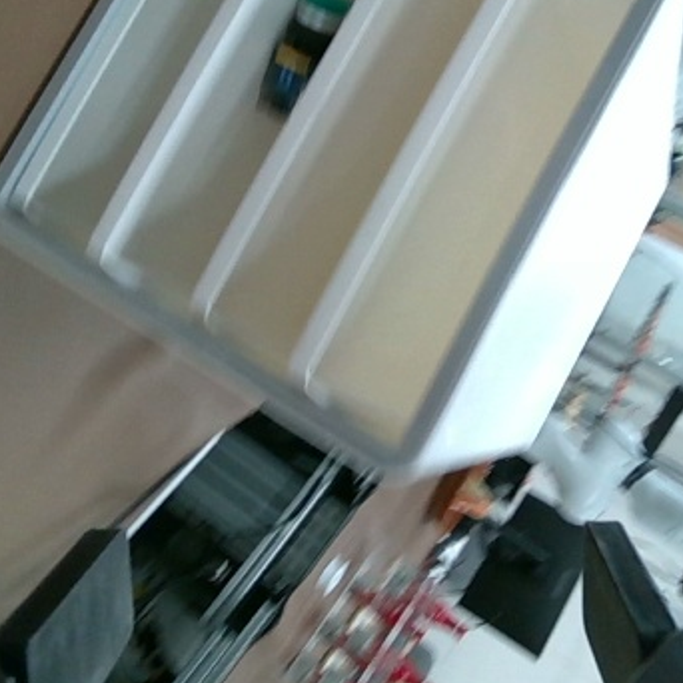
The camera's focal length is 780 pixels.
Input: Where do I need to move, side to side and up and down, to be pointing at the small bottle at pixel (300, 40) (inches)? Round it.
Output: 2 inches left, 6 inches up
Input: Tell me how far into the scene the small bottle at pixel (300, 40) sits, measured from the camera. Measure in inches. Round it.
Output: About 17 inches
